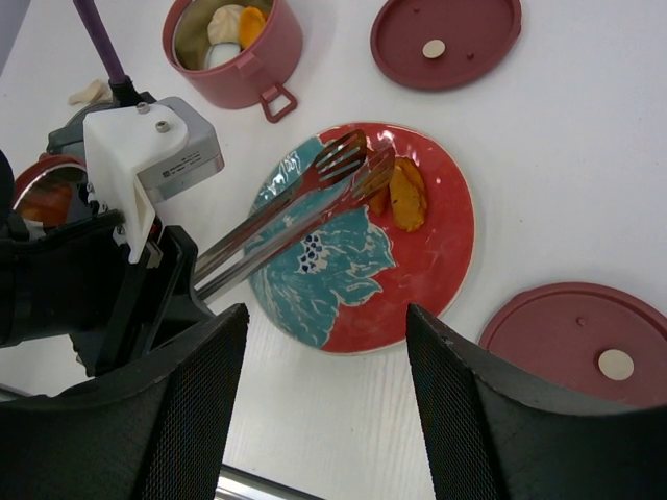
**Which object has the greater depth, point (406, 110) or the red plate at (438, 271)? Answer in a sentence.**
Point (406, 110), it's more distant.

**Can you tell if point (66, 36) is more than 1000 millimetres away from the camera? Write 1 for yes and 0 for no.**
0

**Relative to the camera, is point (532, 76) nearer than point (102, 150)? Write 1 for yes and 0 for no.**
0

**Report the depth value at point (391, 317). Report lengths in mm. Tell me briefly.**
About 338 millimetres.

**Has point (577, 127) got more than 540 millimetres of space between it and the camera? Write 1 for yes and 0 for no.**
0

